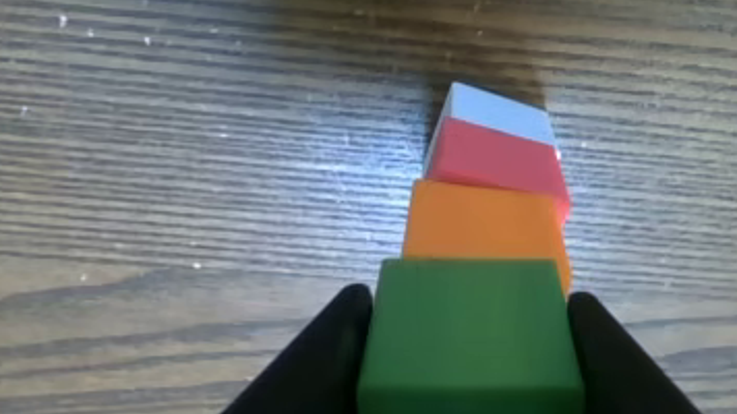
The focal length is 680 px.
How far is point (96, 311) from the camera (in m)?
0.196
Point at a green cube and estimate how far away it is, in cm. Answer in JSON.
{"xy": [473, 392], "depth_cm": 8.0}
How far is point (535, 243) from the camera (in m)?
0.112
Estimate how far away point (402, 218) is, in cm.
18.6
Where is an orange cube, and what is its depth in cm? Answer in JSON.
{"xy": [468, 222], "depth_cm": 11.4}
